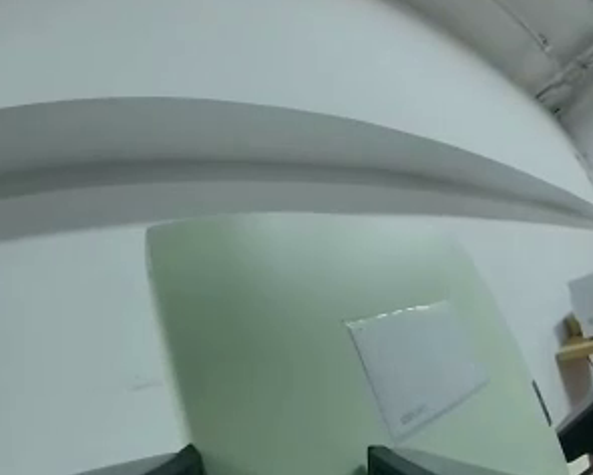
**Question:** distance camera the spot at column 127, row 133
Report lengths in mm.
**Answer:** About 518 millimetres

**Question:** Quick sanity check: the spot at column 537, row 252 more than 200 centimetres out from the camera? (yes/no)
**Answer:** No

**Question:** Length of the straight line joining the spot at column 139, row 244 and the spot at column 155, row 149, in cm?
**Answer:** About 20.2 centimetres

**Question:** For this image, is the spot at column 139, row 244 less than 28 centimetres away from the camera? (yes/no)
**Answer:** No

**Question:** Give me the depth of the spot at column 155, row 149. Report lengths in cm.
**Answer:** About 57.9 centimetres

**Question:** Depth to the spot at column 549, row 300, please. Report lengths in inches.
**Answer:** About 44.1 inches

